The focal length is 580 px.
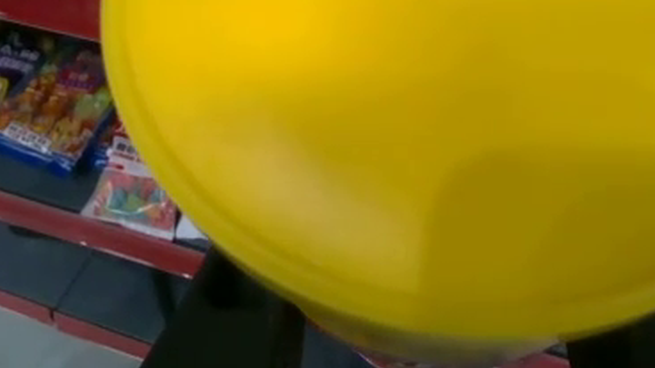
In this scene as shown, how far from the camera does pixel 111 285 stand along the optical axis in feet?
3.788

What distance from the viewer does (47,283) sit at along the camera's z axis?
117.3cm

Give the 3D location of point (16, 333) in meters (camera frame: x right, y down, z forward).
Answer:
(-0.597, 0.288, 1.210)

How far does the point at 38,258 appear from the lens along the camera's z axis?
119.8 cm

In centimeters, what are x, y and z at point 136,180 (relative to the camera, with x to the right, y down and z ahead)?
(-23.9, -0.5, 76.5)

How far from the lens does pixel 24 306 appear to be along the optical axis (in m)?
1.180

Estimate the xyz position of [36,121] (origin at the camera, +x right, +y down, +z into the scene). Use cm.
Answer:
(-38.7, -8.4, 82.0)

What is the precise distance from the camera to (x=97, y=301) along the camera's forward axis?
1.144 m

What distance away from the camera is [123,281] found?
1.155 meters

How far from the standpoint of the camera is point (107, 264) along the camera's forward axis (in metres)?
1.175

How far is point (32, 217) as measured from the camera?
79.9cm

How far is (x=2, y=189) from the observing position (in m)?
0.802
